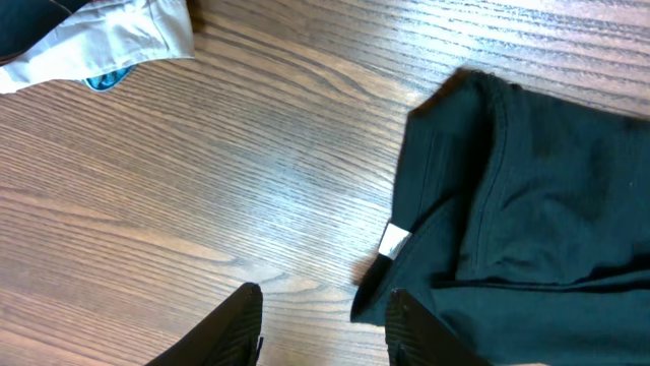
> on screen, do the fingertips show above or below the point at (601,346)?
Above.
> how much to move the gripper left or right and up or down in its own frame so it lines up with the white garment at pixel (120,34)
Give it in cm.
Left: 9.3 centimetres; up: 6.8 centimetres.
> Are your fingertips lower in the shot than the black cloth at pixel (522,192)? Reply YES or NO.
YES.
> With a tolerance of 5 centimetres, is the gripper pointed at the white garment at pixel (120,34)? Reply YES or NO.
NO.
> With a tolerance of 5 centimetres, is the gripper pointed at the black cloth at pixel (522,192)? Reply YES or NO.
NO.
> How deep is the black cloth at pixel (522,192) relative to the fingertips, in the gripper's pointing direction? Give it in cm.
10.4 centimetres.
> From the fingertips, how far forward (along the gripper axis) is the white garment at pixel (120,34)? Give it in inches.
3.6 inches.
